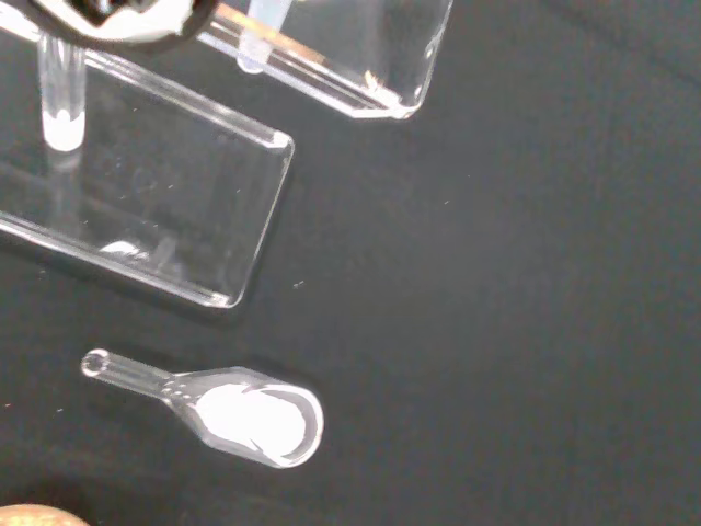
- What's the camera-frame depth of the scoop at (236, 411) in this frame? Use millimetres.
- 300mm
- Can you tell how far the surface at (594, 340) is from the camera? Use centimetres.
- 40.0cm
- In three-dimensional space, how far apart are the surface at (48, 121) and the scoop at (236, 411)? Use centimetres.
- 15.6cm
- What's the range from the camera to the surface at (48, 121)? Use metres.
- 0.305m
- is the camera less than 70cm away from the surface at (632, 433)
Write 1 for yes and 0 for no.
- 1
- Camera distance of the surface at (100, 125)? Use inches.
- 12.5in
